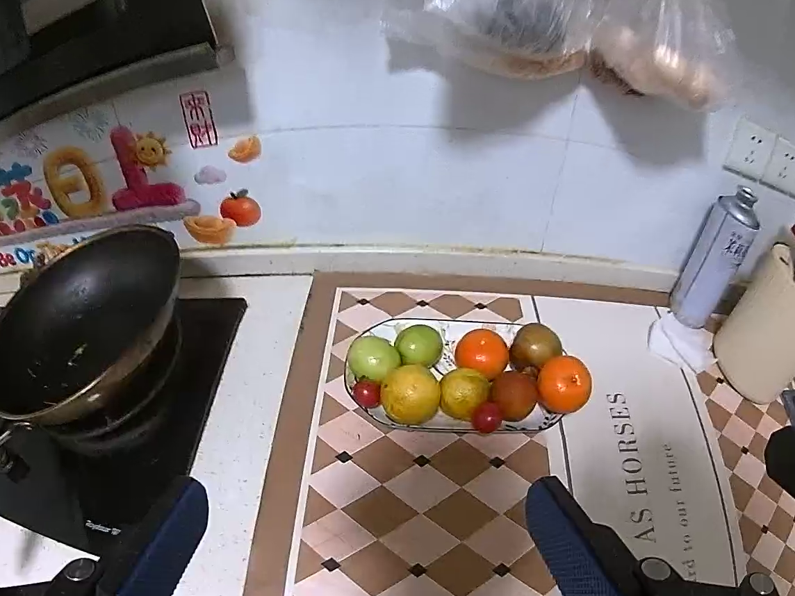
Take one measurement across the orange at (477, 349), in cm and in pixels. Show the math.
Physical size ≈ 6.2 cm
Opposite edges: (458, 341), (507, 362)
Apparent size = √((507 - 458)² + (362 - 341)²) = 53 px
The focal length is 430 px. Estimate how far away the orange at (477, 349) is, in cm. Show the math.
Depth = focal length × physical size / apparent size = 430 × 6.2 / 53 = 50.3 cm
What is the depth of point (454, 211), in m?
0.552
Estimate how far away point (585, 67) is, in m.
0.356
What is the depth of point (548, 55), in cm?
30.3
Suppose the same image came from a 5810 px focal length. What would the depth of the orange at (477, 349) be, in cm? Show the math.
Depth = focal length × physical size / apparent size = 5810 × 6.2 / 53 = 679.7 cm
